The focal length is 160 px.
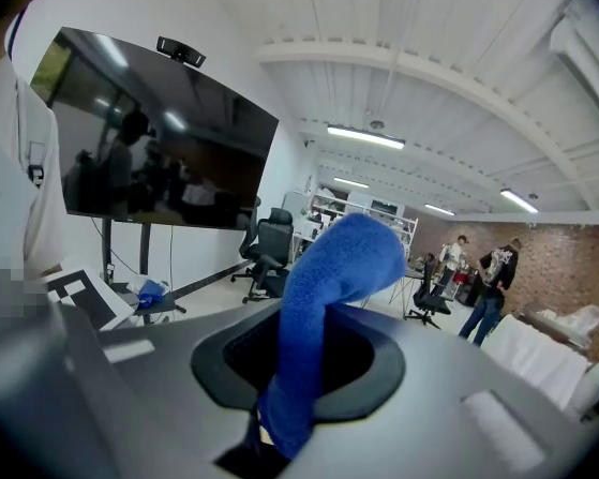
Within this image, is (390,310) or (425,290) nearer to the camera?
(425,290)

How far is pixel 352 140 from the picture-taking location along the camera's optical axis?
111.90 inches

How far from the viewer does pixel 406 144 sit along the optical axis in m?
2.24

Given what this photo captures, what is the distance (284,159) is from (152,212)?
2586 millimetres

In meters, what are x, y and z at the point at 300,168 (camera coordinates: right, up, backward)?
(0.020, 1.672, -3.606)

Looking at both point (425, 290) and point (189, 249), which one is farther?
point (425, 290)

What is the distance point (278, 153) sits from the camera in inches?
96.23

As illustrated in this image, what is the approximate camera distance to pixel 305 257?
9.4 centimetres

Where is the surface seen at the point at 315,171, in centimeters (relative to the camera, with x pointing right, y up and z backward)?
(43.9, 184.8, -418.2)

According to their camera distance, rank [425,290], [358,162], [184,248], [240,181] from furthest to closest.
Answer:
[358,162], [425,290], [184,248], [240,181]

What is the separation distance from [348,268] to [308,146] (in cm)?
413.3

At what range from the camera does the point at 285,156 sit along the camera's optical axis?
274.8 centimetres

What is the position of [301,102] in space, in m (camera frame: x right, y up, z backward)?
(0.022, 2.188, -2.070)

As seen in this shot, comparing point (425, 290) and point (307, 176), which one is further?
point (307, 176)

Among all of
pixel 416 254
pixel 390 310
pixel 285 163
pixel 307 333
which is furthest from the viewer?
pixel 416 254

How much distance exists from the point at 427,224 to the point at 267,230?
181.94 inches

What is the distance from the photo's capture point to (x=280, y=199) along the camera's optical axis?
3103 millimetres

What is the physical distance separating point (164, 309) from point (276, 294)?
905 millimetres

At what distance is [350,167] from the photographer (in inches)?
151.19

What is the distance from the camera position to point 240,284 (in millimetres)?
2155

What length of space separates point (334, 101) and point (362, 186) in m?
2.61

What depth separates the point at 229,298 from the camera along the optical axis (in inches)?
71.07

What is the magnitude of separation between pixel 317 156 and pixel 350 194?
1.36 metres
